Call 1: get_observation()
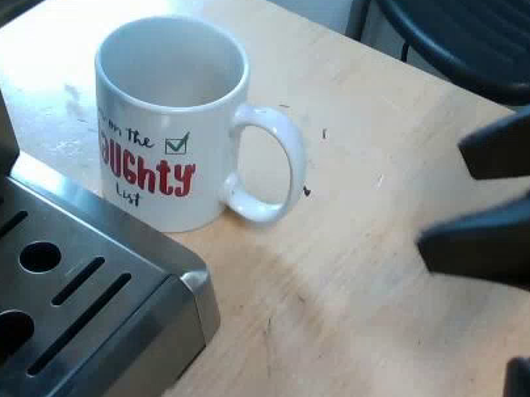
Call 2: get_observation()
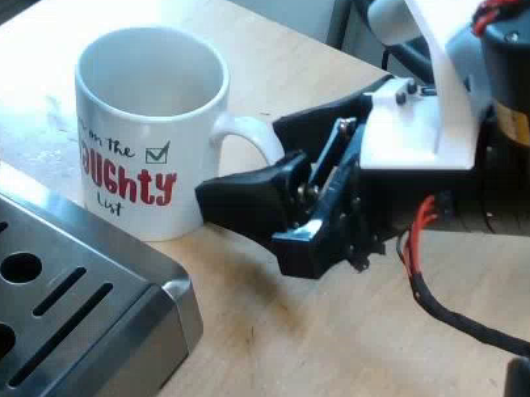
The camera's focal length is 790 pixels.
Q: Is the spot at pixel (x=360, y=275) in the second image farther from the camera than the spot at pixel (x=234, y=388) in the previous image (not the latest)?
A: Yes
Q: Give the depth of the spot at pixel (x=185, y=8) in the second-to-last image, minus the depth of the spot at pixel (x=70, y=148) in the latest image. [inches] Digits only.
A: 4.5
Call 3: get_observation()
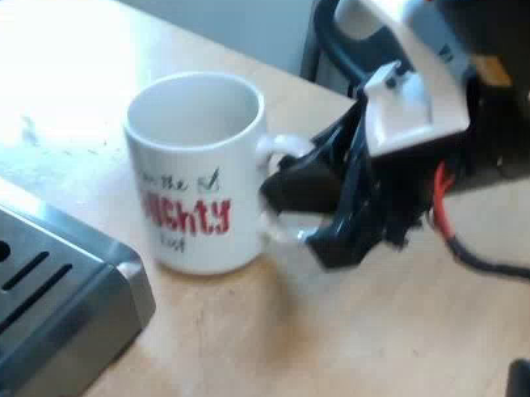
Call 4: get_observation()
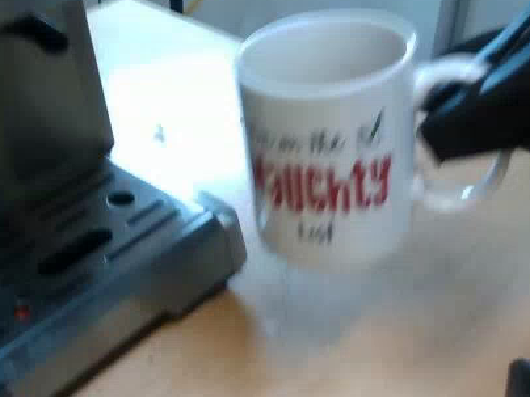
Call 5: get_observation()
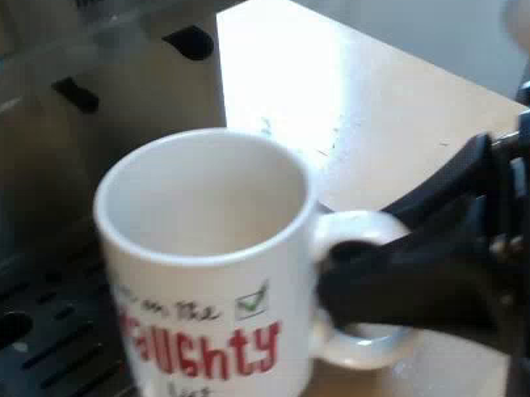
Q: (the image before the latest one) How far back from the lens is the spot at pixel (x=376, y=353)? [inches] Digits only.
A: 20.0
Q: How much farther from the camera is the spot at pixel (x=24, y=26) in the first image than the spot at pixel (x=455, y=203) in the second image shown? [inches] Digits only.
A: 9.2
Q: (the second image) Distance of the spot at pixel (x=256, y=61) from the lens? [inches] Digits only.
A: 23.5
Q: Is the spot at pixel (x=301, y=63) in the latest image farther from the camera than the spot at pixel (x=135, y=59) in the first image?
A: Yes
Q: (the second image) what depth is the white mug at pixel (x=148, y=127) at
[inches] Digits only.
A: 15.5
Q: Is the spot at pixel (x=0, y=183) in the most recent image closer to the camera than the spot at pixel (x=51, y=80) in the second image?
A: Yes
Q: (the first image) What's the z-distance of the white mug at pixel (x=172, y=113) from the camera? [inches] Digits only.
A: 15.4
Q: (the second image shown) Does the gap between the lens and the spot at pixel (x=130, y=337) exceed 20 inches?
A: No
